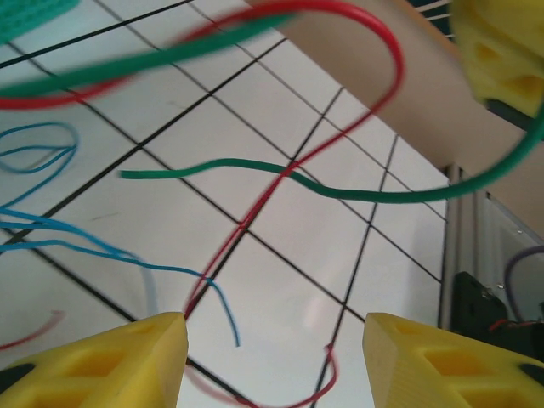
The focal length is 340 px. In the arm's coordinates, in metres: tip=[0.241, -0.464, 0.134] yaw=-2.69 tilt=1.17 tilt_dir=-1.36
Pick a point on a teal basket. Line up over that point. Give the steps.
Teal basket: at (21, 16)
Where the gripper would land: (162, 387)
Offset right in the picture ≈ -0.152 m
Offset up in the picture ≈ 0.224 m
Picture right, in the arm's axes = (cos(yaw), sin(yaw)) = (cos(-2.69), sin(-2.69)) = (-0.900, -0.436)
Picture up, in the arm's axes = (-sin(yaw), cos(yaw)) = (0.436, -0.900)
Move = offset right × picture right + offset up × picture up = -0.152 × (-0.900, -0.436) + 0.224 × (0.436, -0.900) = (0.234, -0.135) m
New position = tip + move = (0.241, -0.464) + (0.234, -0.135) = (0.475, -0.599) m
Distance to move = √(0.234² + (-0.135)²) = 0.270 m
Lined up before the move (within 0.02 m)? 0.270 ≥ 0.02, so no
